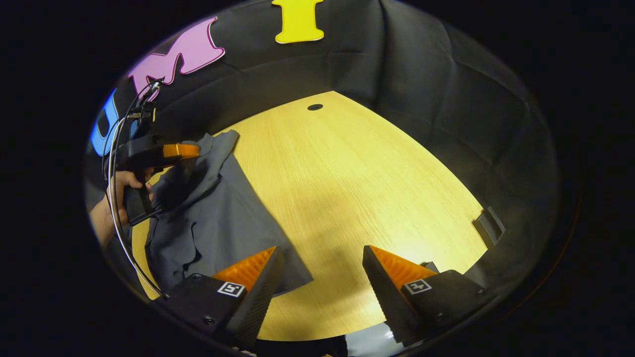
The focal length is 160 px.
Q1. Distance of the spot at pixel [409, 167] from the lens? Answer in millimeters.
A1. 268 mm

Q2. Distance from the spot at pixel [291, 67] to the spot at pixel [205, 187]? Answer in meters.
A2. 0.505 m

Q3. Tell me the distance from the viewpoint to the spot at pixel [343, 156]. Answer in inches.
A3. 12.4 in

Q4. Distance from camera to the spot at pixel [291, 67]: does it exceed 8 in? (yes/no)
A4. yes

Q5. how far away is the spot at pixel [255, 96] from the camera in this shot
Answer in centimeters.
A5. 46.4 cm

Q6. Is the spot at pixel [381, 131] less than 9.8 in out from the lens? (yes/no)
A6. no

